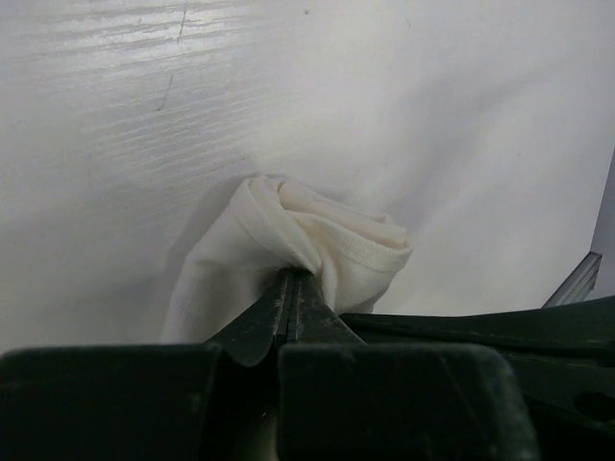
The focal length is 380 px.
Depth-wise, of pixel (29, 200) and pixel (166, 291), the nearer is pixel (29, 200).
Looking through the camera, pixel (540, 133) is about thirty-one centimetres away.
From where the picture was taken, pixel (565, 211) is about forty-three centimetres away.
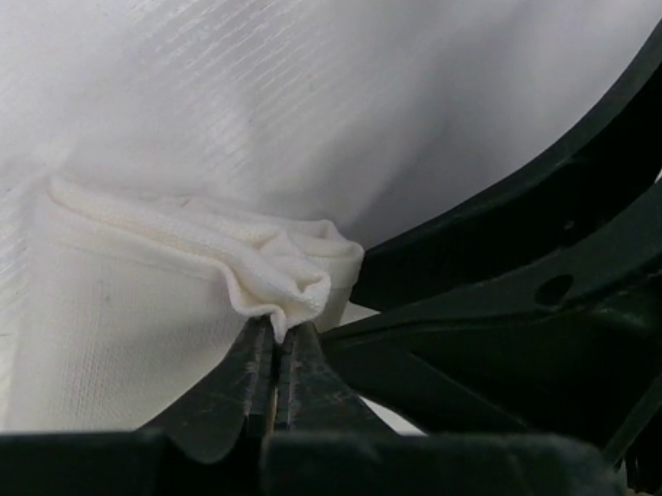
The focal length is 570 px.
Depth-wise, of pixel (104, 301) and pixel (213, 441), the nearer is pixel (213, 441).
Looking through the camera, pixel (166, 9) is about fourteen centimetres away.
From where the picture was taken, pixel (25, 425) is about fifteen centimetres away.
